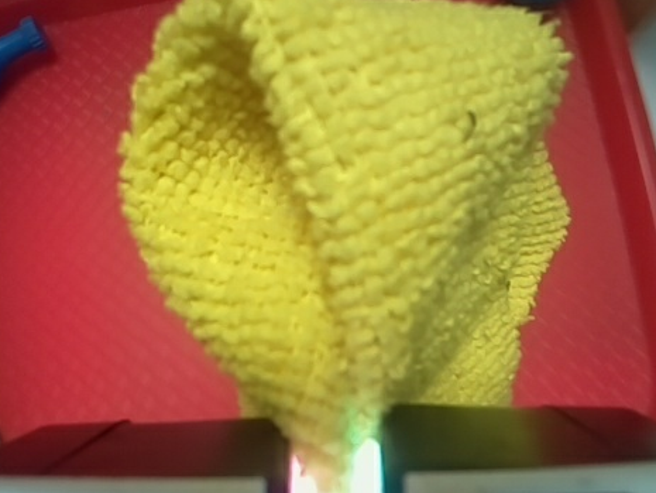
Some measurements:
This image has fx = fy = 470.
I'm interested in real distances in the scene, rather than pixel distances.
Q1. What distance separates the spot at (579, 103) from the spot at (2, 339)?
A1. 12.3 inches.

Q2. What's the distance from my viewpoint to the spot at (645, 331)?
A2. 8.6 inches.

Q3. How far is it from the spot at (586, 319) over to the spot at (641, 144)?
A3. 3.4 inches.

Q4. Estimate the camera's range to the spot at (579, 103).
A4. 9.3 inches.

Q5. For the log: distance between the spot at (645, 331) and the spot at (61, 294)?
A5. 11.3 inches.

